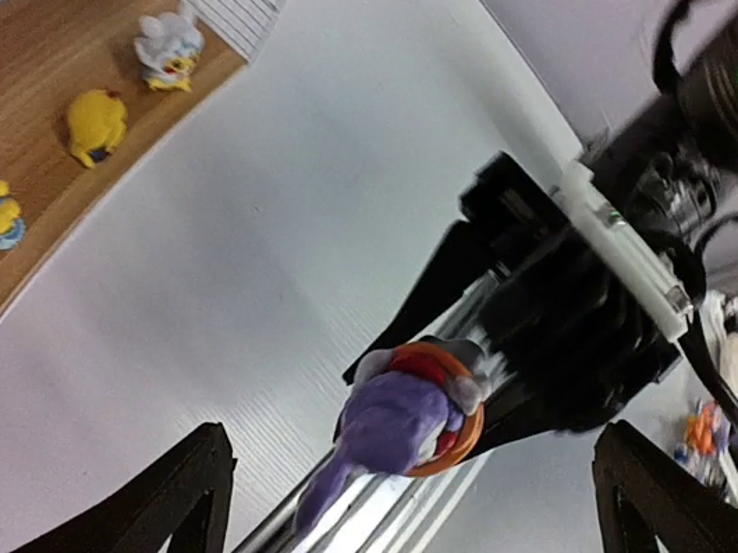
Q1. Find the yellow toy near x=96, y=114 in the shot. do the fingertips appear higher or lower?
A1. In the shot, the fingertips appear lower than the yellow toy near x=96, y=114.

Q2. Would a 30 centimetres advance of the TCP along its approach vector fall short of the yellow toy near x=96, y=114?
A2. no

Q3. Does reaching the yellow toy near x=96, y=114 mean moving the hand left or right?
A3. Left, as far as I can tell.

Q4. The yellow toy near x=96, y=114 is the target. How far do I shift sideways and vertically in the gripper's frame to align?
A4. Go 19.0 centimetres to the left and 3.9 centimetres up.

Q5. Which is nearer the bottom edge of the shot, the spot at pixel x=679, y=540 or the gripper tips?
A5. The spot at pixel x=679, y=540 is nearer the bottom of the shot than the gripper tips.

